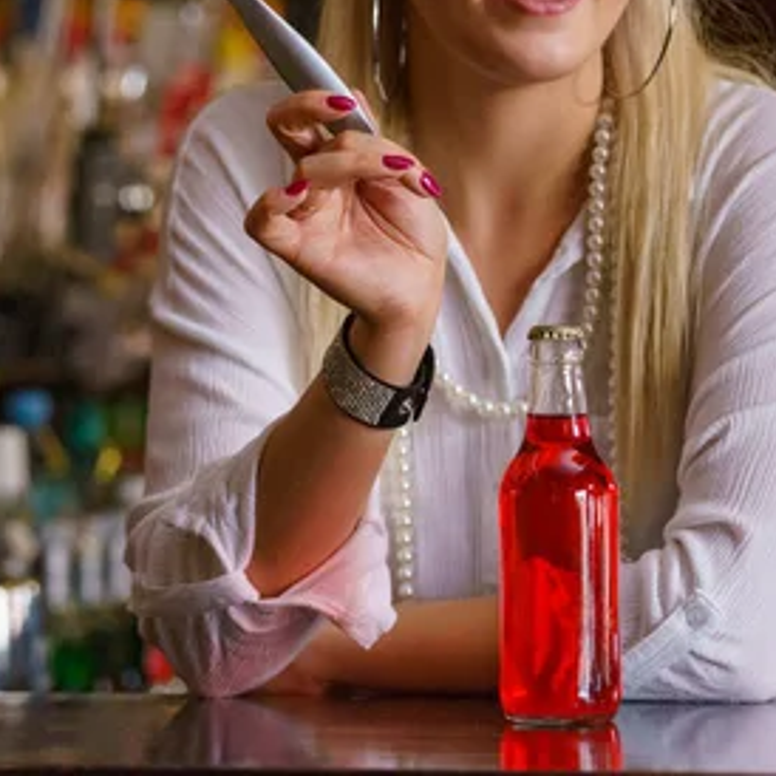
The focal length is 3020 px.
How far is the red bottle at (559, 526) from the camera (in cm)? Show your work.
Opposite edges: (559, 325), (559, 727)
Actual span ≈ 21.9 cm
Span in pixels = 727 − 325 = 402 px
Distance = focal length × actual span ÷ span in pixels = 3020 × 21.9 ÷ 402 = 164.5 cm
